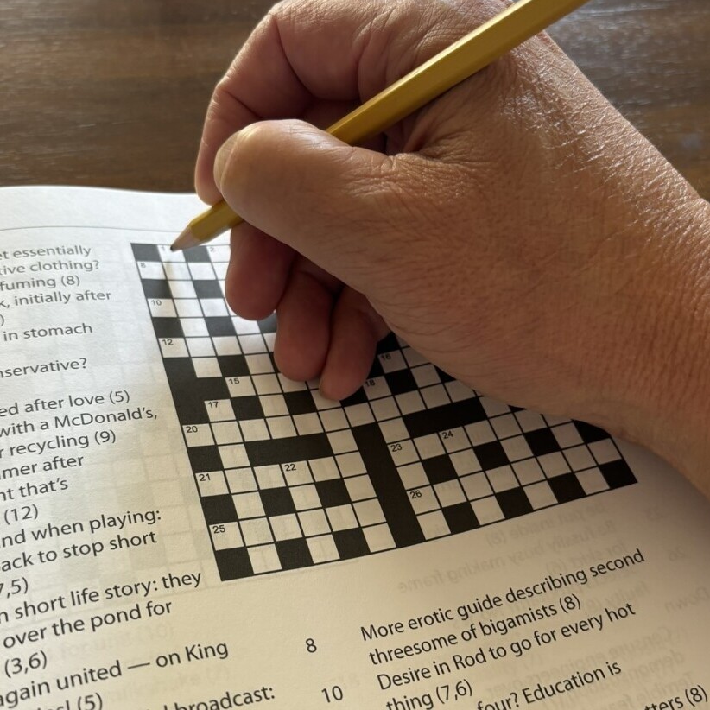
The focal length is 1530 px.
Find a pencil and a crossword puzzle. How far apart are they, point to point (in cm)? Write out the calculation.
Pencil: pixel (512, 28), depth ≈ 36.0 cm
Crossword puzzle: pixel (347, 445), depth ≈ 38.2 cm
Offset in the image plane ≈ 10.8 cm
Depth offset = 38.2 - 36.0 = 2.2 cm
Distance = √(offset in the image plane² + depth offset²) = √(10.8² + 2.2²) = 11.0 cm
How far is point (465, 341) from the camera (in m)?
0.381
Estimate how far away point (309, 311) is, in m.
0.413
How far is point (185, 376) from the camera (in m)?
0.388
